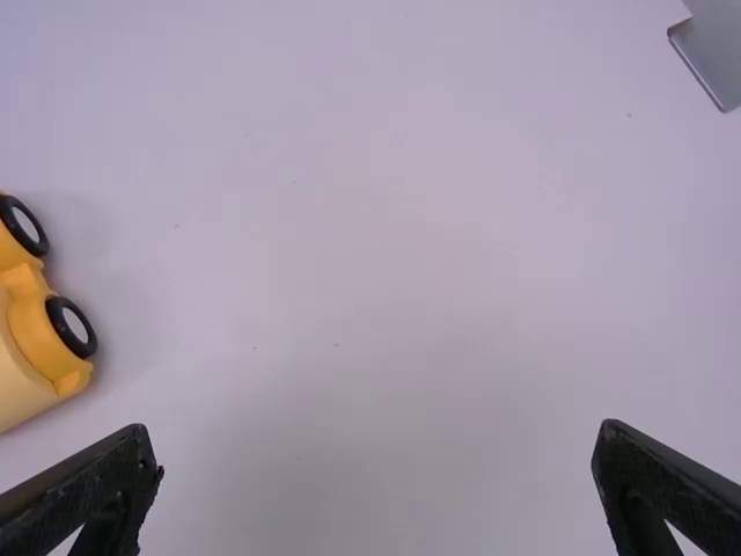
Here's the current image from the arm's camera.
Prompt: Say whether the arm needs to shift left or right to align with the yellow vehicle. Answer in a sentence.
Response: With the gripper as reference, the yellow vehicle sits to the left.

Prompt: The yellow vehicle: how far in front of the fingers, along the direction the hand points? Answer in a sentence.
Response: The forward distance from the fingertips along the approach axis to the yellow vehicle is 0.064 m.

